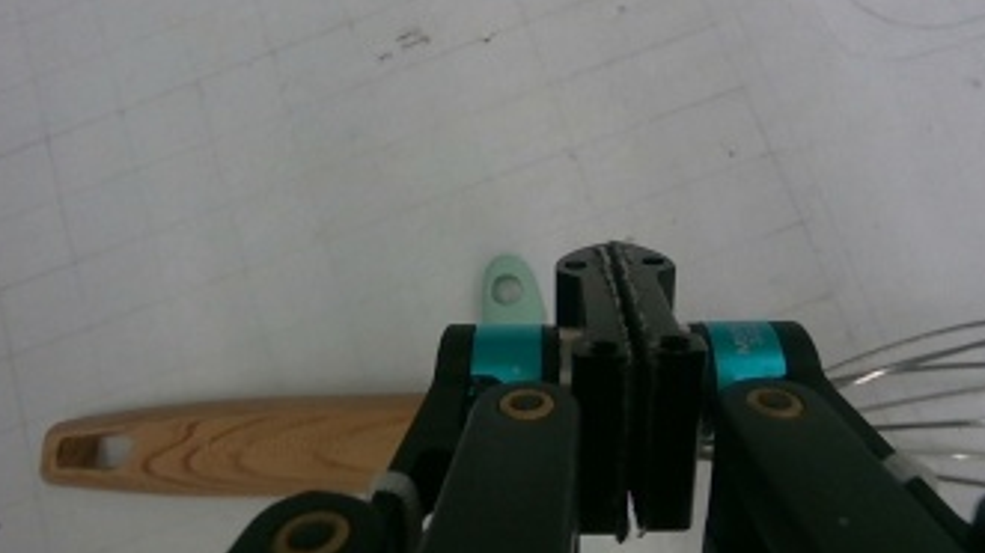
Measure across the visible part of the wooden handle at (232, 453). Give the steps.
Real size ≈ 2.2 cm
Endpoints: (231, 402), (234, 494)
Apparent size = √((234 − 231)² + (494 − 402)²) = 92 px
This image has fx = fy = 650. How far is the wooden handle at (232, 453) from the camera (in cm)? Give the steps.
Depth = focal length × real size / apparent size = 650 × 2.2 / 92 = 15.5 cm
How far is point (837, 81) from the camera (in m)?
0.167
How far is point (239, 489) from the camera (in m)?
0.151
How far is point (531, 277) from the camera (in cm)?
16.5
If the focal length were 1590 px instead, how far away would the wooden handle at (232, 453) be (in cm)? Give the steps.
Depth = focal length × real size / apparent size = 1590 × 2.2 / 92 = 38.0 cm
